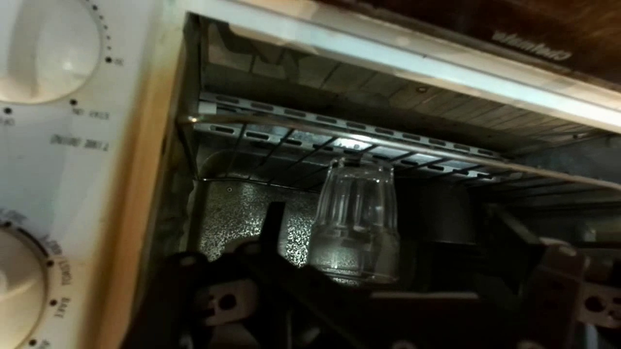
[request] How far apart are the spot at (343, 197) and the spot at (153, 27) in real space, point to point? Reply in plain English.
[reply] About 130 mm.
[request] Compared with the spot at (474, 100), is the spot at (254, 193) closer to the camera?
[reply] No.
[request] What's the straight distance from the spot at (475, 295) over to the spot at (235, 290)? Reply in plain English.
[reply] 71 mm or so.
